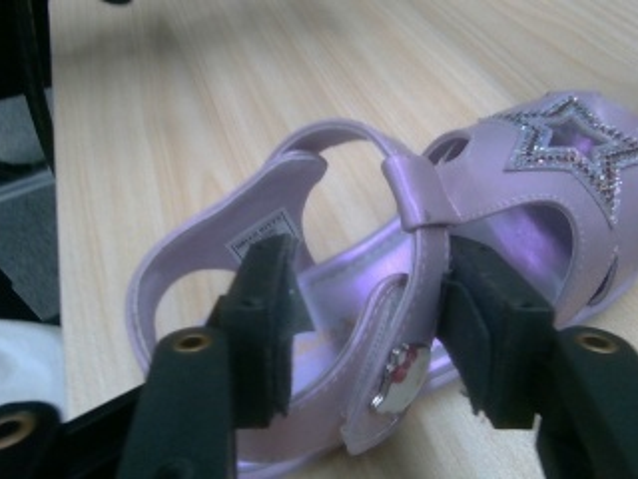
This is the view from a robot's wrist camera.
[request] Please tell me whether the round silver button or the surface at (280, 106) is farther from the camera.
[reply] surface at (280, 106)
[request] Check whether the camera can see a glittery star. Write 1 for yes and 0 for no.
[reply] 1
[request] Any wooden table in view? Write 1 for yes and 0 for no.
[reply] 1
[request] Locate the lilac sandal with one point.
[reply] (423, 270)
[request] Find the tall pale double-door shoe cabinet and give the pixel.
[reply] No tall pale double-door shoe cabinet in this image.
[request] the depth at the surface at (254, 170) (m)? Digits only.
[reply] 0.193
